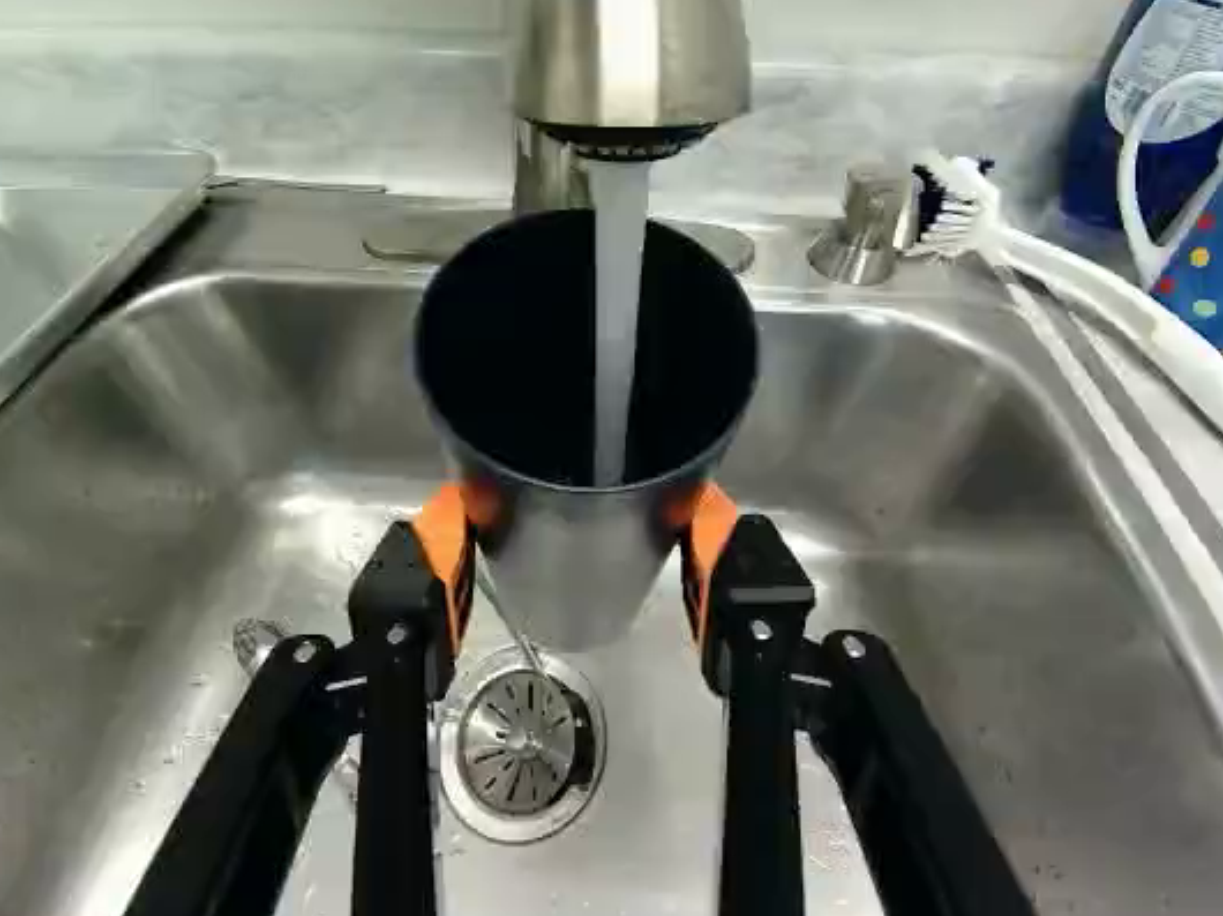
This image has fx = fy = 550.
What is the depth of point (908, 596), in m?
0.381
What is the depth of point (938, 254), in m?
0.361
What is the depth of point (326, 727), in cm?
11.6
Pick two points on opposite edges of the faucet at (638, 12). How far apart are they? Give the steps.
Actual span ≈ 4.7 cm
Edges: (506, 19), (738, 7)
Span in pixels = √((738 − 506)² + (19 − 7)²) = 232 px
